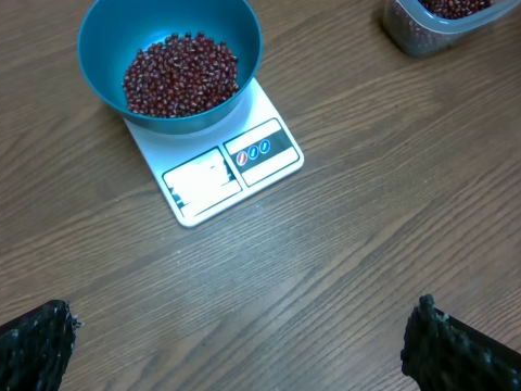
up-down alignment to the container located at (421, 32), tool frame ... 2.5 in up
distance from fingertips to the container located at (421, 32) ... 16.8 in
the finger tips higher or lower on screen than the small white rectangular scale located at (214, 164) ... lower
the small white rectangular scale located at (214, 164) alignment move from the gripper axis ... 1.3 in left, 2.5 in down
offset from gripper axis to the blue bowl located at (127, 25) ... 4.9 in left, 2.8 in up
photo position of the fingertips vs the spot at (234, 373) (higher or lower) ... higher
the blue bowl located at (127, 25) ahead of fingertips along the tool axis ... 13.2 in
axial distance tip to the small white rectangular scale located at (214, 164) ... 11.0 in
